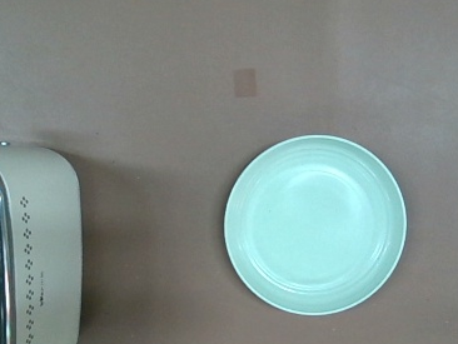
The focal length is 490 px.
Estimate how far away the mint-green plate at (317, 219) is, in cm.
53.8
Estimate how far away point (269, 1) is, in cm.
51.8
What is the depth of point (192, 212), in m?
0.548
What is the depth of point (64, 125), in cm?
53.2
